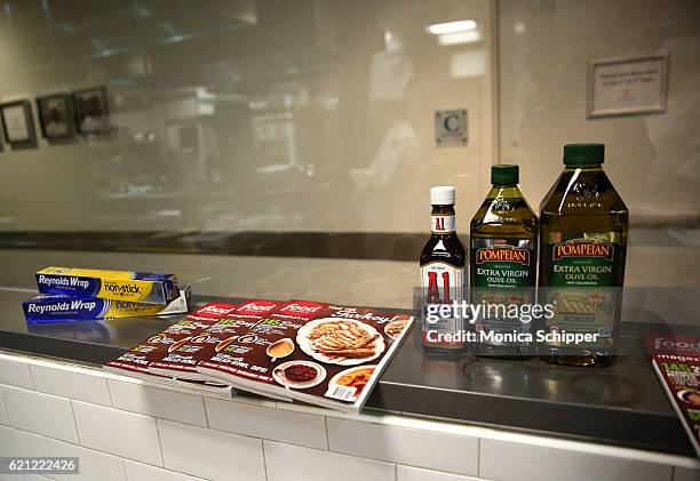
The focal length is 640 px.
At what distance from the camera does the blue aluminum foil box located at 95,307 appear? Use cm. 110.8 cm
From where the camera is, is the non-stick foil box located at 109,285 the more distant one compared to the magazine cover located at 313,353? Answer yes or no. yes
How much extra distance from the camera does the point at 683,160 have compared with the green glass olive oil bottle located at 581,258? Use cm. 73.6 cm
